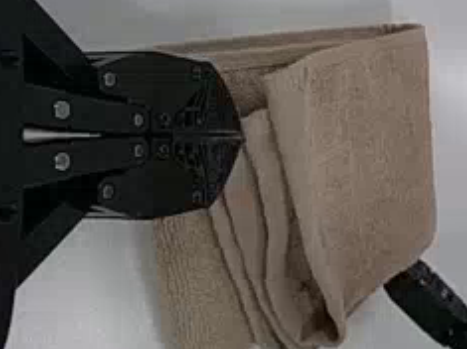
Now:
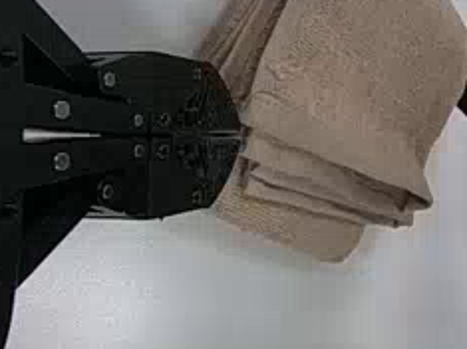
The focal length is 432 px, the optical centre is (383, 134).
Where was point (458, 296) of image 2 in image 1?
hidden
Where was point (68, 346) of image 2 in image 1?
out of view
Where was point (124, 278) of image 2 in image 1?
out of view
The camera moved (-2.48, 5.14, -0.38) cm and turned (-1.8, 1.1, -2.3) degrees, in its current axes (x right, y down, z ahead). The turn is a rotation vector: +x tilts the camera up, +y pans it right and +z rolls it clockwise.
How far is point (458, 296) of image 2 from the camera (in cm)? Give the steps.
In image 1: hidden, so can't triangulate
Estimated depth ≈ 58.4 cm
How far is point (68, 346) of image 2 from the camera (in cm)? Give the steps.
In image 1: out of view, so can't triangulate
Estimated depth ≈ 19.2 cm
